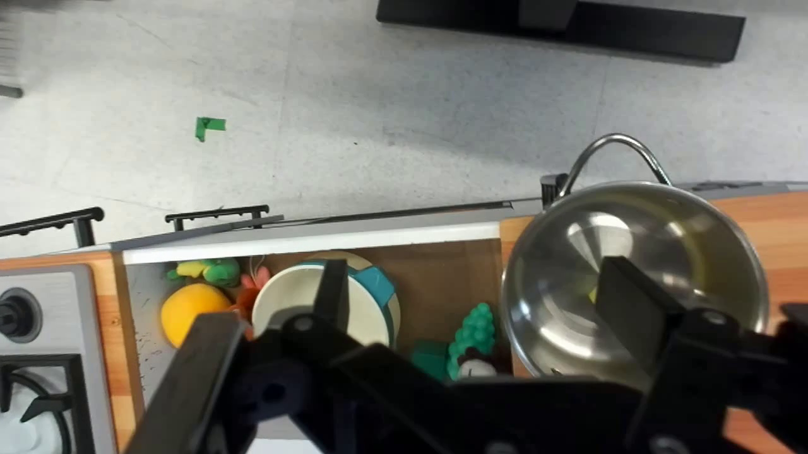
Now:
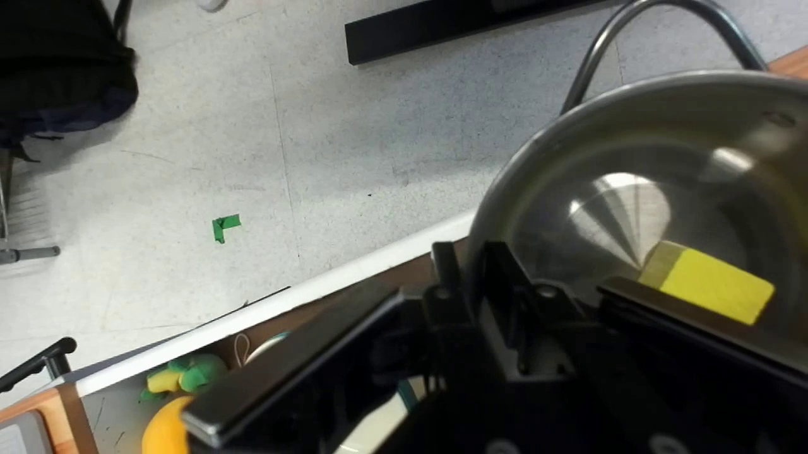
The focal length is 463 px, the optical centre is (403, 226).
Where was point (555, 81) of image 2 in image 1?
[544, 101]
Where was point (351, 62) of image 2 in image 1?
[377, 17]
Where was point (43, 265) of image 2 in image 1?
[1, 103]
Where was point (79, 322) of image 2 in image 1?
[29, 171]
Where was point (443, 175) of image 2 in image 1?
[426, 148]
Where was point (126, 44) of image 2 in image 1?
out of view
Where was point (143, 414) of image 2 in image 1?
[165, 288]
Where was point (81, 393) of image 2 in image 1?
[126, 261]
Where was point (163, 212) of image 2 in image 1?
[147, 92]
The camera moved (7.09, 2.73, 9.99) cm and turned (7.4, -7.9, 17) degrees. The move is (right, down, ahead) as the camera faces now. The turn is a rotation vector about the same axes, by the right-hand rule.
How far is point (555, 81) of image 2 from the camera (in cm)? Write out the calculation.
In image 1: (544, 101)
Lens distortion: small
With the camera's turn undone = (544, 101) rotated by (-7.4, 7.9, -17) degrees = (575, 113)
Parallax in y = 113 - 81 = 32 px
Pixels from centre = 113 - 226 = -113 px
Depth = (focal length * move down - pixels from centre * move ahead) / parallax = (463 * 2.73 - (-113) * 9.99) / 32 = (1263.99 - (-1128.87)) / 32 = 2392.86 / 32 = 74.8 cm
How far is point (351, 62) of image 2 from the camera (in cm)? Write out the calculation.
In image 1: (377, 17)
Lens distortion: small
With the camera's turn undone = (377, 17) rotated by (-7.4, 7.9, -17) degrees = (391, 92)
Parallax in x = 391 - 351 = 40 px
Pixels from centre = 391 - 403 = -12 px
Depth = (focal length * move right - pixels from centre * move ahead) / parallax = (463 * 7.09 - (-12) * 9.99) / 40 = (3282.67 - (-119.88)) / 40 = 3402.55 / 40 = 85.1 cm
